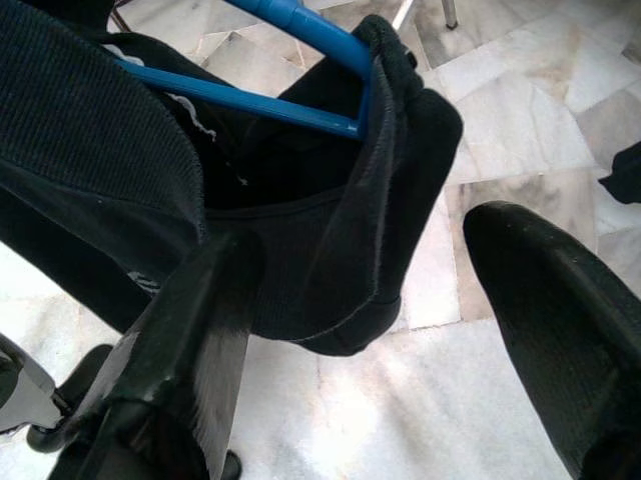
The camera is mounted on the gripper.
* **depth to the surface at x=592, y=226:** 0.921 m
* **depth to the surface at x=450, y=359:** 0.801 m
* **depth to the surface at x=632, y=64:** 1.112 m
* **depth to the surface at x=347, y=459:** 0.742 m
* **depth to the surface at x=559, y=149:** 0.995 m
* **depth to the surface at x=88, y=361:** 0.752 m
